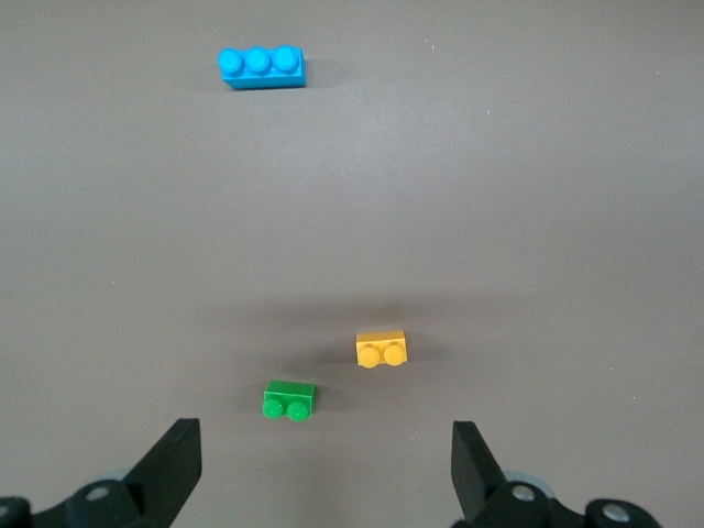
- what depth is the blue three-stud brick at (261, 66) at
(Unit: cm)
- 47.3 centimeters.
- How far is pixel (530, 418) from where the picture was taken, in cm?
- 58.8 centimeters.
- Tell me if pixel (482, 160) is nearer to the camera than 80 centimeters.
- Yep.
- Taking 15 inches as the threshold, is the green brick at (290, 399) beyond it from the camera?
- Yep.
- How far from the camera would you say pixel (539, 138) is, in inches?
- 20.4 inches.
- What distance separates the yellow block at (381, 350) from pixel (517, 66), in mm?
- 381 millimeters.
